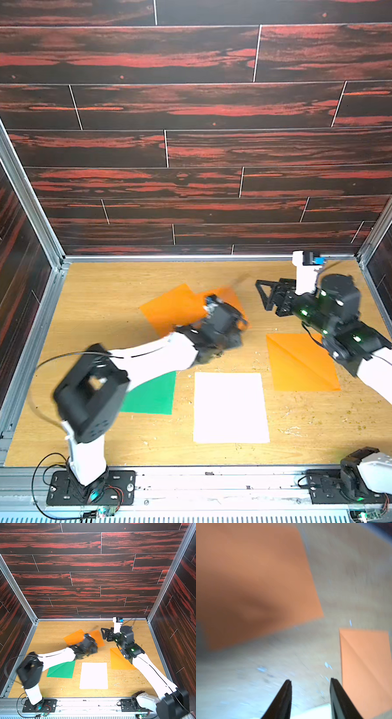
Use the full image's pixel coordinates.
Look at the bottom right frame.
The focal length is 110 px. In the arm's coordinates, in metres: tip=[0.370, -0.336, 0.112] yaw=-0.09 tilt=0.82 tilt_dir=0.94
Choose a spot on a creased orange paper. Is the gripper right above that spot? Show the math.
Creased orange paper: at (367, 667)
Spot straight below the gripper: (280, 666)
Offset right in the picture ≈ 0.215 m
Offset up in the picture ≈ -0.017 m
Picture right, in the arm's axes = (cos(yaw), sin(yaw)) = (cos(-0.09), sin(-0.09)) = (0.996, -0.090)
Picture up, in the arm's axes = (-sin(yaw), cos(yaw)) = (0.090, 0.996)
Move = offset right × picture right + offset up × picture up = 0.215 × (0.996, -0.090) + (-0.017) × (0.090, 0.996) = (0.213, -0.036) m
Target = tip + move = (0.370, -0.336) + (0.213, -0.036) = (0.583, -0.372) m
Length of the move = √(0.213² + (-0.036)²) = 0.216 m
Lined up (within 0.02 m)? 0.216 ≥ 0.02, so no
